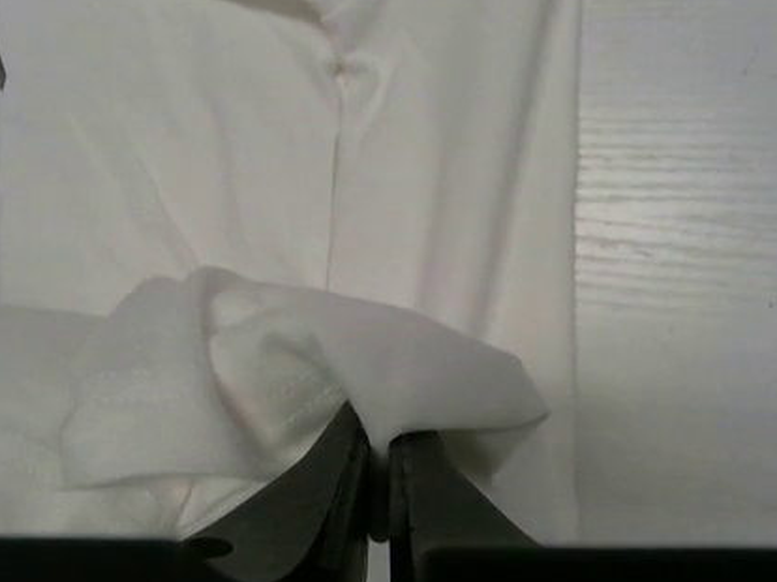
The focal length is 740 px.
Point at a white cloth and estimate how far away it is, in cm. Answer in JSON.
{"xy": [335, 107], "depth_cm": 26.6}
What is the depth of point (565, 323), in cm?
25.4
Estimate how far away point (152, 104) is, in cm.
27.8
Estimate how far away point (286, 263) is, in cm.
27.1
